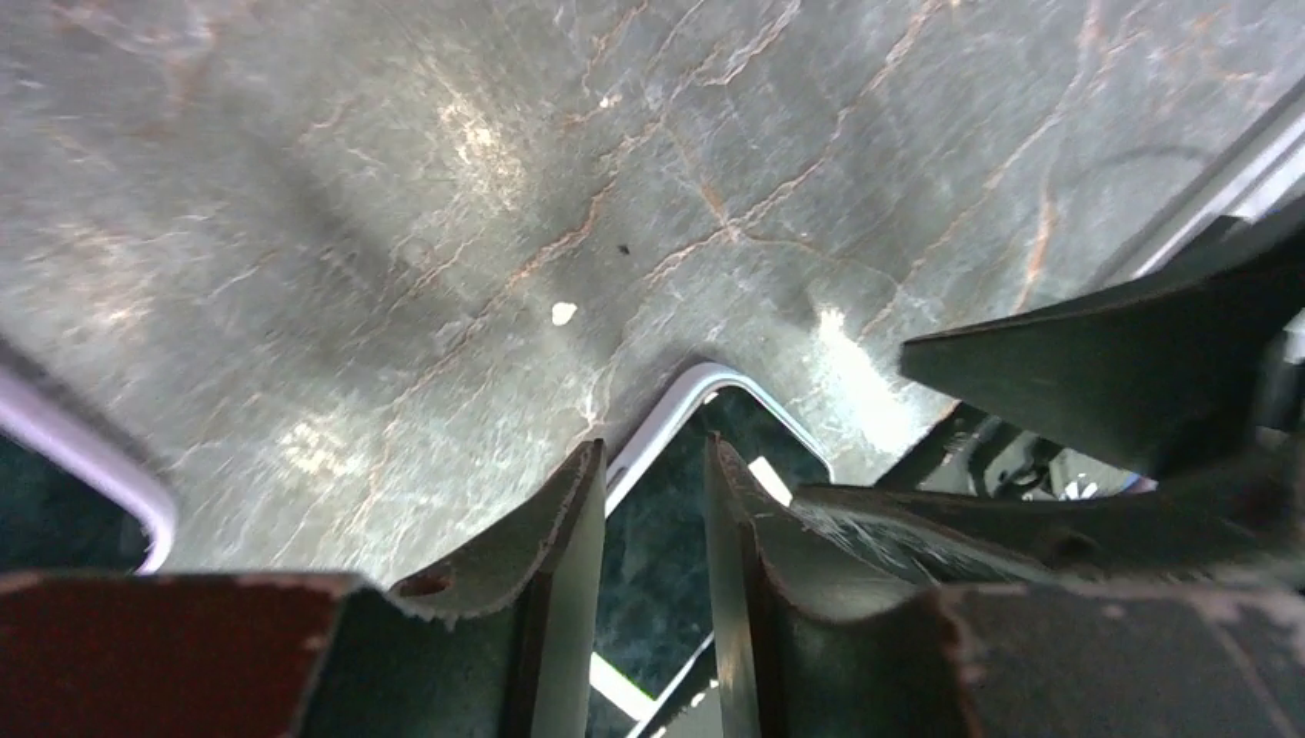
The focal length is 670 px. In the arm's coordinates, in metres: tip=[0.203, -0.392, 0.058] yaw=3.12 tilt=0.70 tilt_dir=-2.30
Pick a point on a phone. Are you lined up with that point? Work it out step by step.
Phone: pixel (654, 600)
Going straight down, the gripper lands at: (572, 380)
Offset right in the image ≈ 0.023 m
Offset up in the image ≈ -0.081 m
Image right, in the arm's axes = (cos(yaw), sin(yaw)) = (cos(3.12), sin(3.12)) = (-1.000, 0.022)
Image up, in the arm's axes = (-sin(yaw), cos(yaw)) = (-0.022, -1.000)
Move = offset right × image right + offset up × image up = 0.023 × (-1.000, 0.022) + (-0.081) × (-0.022, -1.000) = (-0.021, 0.082) m
Target = tip + move = (0.203, -0.392) + (-0.021, 0.082) = (0.182, -0.310) m
Distance to move = √((-0.021)² + 0.082²) = 0.085 m
Lined up (within 0.02 m)? 0.085 ≥ 0.02, so no
